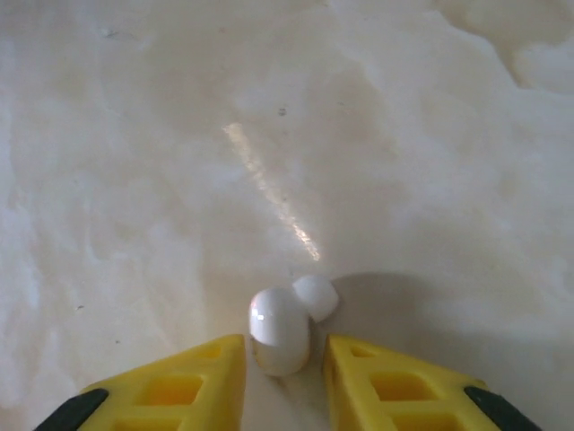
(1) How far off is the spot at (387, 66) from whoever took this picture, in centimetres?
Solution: 10.5cm
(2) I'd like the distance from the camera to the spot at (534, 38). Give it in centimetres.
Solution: 9.9cm
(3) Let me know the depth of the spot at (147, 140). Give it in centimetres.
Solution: 11.3cm
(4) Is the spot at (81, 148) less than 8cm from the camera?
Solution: no
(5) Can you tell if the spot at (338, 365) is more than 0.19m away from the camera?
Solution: no
